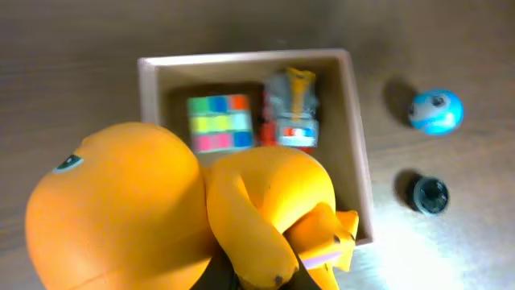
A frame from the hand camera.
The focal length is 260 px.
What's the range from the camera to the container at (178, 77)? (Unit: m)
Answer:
0.256 m.
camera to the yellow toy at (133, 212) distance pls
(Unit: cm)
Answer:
9.1 cm.
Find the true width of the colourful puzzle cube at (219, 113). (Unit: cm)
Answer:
6.1 cm.
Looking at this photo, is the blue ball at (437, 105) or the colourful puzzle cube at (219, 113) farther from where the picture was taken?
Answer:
The blue ball.
